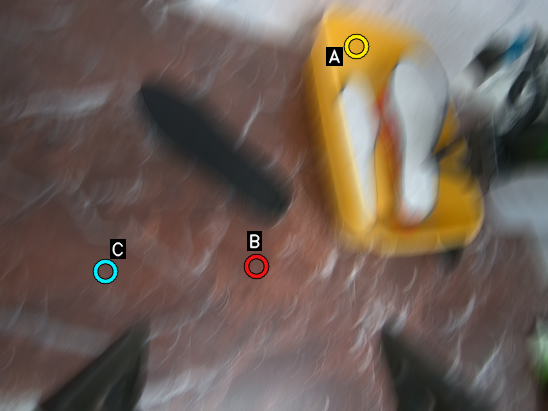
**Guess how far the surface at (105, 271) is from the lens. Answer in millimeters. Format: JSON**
{"estimate_mm": 227}

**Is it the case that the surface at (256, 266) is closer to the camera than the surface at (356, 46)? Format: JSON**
{"estimate": true}

